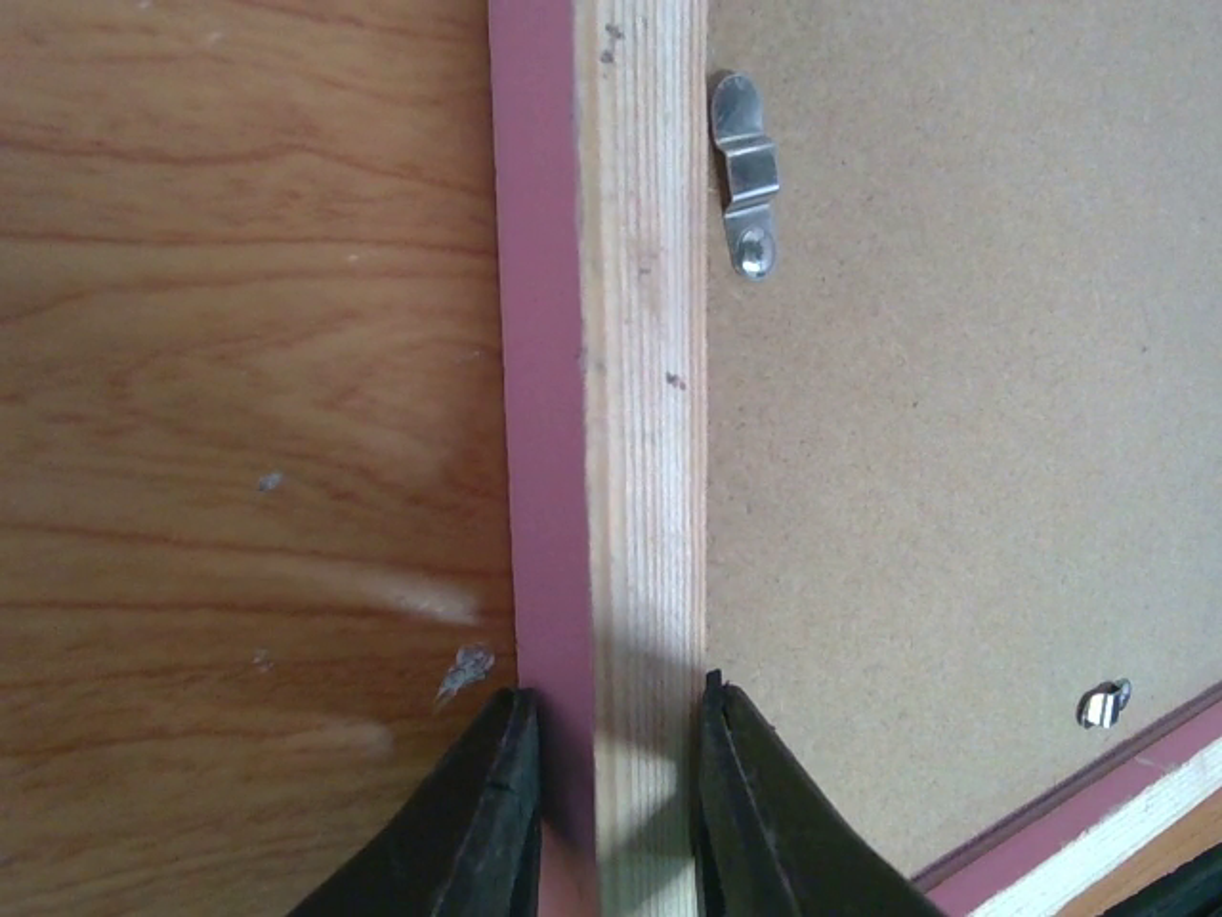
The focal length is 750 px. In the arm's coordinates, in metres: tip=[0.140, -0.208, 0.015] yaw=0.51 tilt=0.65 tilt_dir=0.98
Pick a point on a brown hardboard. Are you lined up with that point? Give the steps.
Brown hardboard: at (965, 390)
Where the gripper would land if lowered straight down: (615, 734)
Offset right in the image ≈ 0.079 m
Offset up in the image ≈ 0.041 m
Image right, in the arm's axes = (cos(yaw), sin(yaw)) = (cos(0.51), sin(0.51)) = (0.873, 0.488)
Image up, in the arm's axes = (-sin(yaw), cos(yaw)) = (-0.488, 0.873)
Move = offset right · image right + offset up · image up = 0.079 · (0.873, 0.488) + 0.041 · (-0.488, 0.873) = (0.049, 0.074) m
Goal = tip + move = (0.140, -0.208) + (0.049, 0.074) = (0.189, -0.134) m
Length of the move = √(0.049² + 0.074²) = 0.089 m
Lined up (within 0.02 m)? 0.089 ≥ 0.02, so no
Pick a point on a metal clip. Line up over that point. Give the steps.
Metal clip: at (736, 113)
Where the gripper would land if lowered straight down: (615, 734)
Offset right in the image ≈ 0.021 m
Offset up in the image ≈ 0.078 m
Image right, in the arm's axes = (cos(yaw), sin(yaw)) = (cos(0.51), sin(0.51)) = (0.873, 0.488)
Image up, in the arm's axes = (-sin(yaw), cos(yaw)) = (-0.488, 0.873)
Move = offset right · image right + offset up · image up = 0.021 · (0.873, 0.488) + 0.078 · (-0.488, 0.873) = (-0.020, 0.078) m
Goal = tip + move = (0.140, -0.208) + (-0.020, 0.078) = (0.120, -0.130) m
Length of the move = √((-0.020)² + 0.078²) = 0.081 m
Already lined up (within 0.02 m)? 0.081 ≥ 0.02, so no
